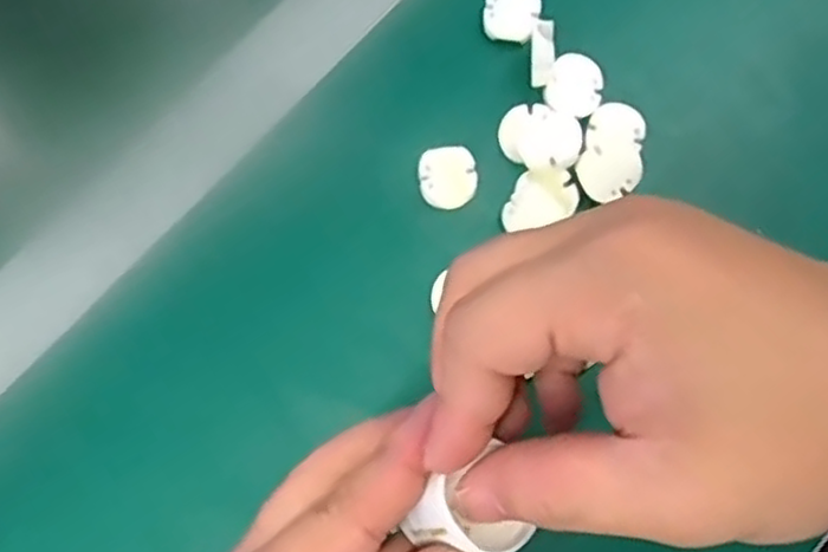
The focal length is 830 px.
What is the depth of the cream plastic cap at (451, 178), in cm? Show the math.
Edges: (447, 146), (447, 210)
Actual span ≈ 2.9 cm
Span in pixels = 210 − 146 = 64 px
Depth = focal length × actual span / span in pixels = 830 × 2.9 / 64 = 37.6 cm
